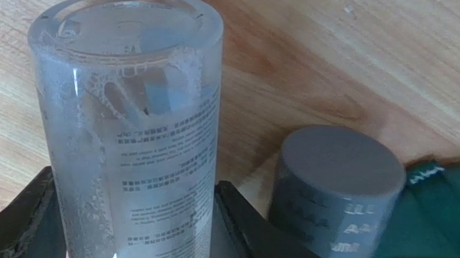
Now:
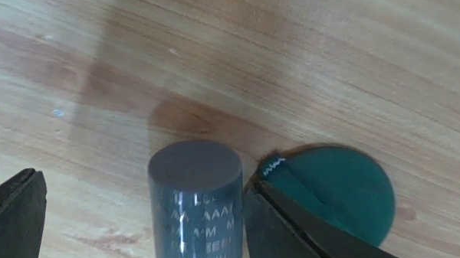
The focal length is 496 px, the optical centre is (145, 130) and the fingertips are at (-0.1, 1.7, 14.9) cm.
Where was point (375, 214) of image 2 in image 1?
out of view
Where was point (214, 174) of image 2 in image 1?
[370, 181]
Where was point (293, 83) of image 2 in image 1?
out of view
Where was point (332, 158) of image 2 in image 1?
out of view
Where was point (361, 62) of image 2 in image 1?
out of view
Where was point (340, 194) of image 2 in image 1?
out of view
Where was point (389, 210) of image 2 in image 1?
out of view
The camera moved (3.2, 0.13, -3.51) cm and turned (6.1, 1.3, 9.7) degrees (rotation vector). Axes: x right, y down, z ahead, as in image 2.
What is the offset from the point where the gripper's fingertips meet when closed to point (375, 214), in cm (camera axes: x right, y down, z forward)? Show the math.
Match in image 1: out of view, so can't triangulate
Depth ≈ 17.5 cm
Right of the camera = (x − centre x) × depth / focal length = (375 − 145) × 17.5 / 496 = 8.1 cm
Down from the camera = (y − centre y) × depth / focal length = (214 − 130) × 17.5 / 496 = 3.0 cm
From the fingertips = (right, down, depth) − fingertips = (8.1, 3.0, 17.5) − (-0.1, 1.7, 14.9) = (8.2, 1.3, 2.6) cm
If I closed now, would that point be between the fingertips? no
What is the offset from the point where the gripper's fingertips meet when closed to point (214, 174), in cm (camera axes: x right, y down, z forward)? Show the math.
Match in image 1: (370, 181)
Lens distortion: small
With the camera's turn undone = (370, 181) rotated by (-6.1, -1.3, -9.7) degrees = (369, 196)
Disparity in x = 369 − 214 = 155 px
Pixels from centre = 369 − 145 = 224 px
Depth = (focal length × move right − pixels from centre × move ahead) / disparity = (496 × 3.2 − 224 × (-3.51)) / 155 = (1587.2 − (-786.24)) / 155 = 2373.44 / 155 = 15.3 cm
Right of the camera = (x − centre x) × depth / focal length = (214 − 145) × 15.3 / 496 = 2.1 cm
Down from the camera = (y − centre y) × depth / focal length = (174 − 130) × 15.3 / 496 = 1.4 cm
From the fingertips = (right, down, depth) − fingertips = (2.1, 1.4, 15.3) − (-0.1, 1.7, 14.9) = (2.2, -0.3, 0.4) cm
If I closed now, would that point be between the fingertips? maybe
